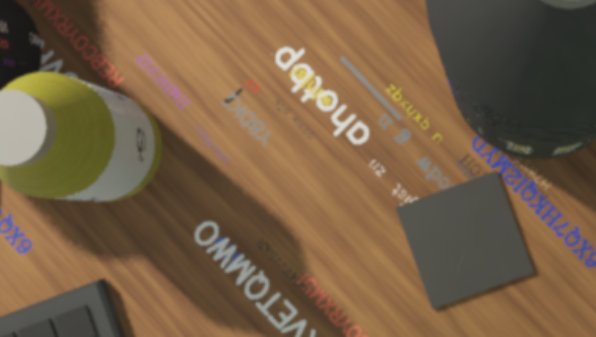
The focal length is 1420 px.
How much distance separates the camera from point (143, 317)? Tell me briefly.
0.708 meters from the camera.

does the bottle at pixel (557, 3) exceed 0.2 meters in distance from the camera
Yes or no?
yes

What distance is the tile at pixel (465, 239) from the camera at? Tell me briefly.
Roughly 0.684 meters from the viewpoint.

Not the pixel distance, the real one: how far is the bottle at pixel (557, 3) from the tile at pixel (465, 239)? Tell me briefly.
Somewhere around 0.307 meters.

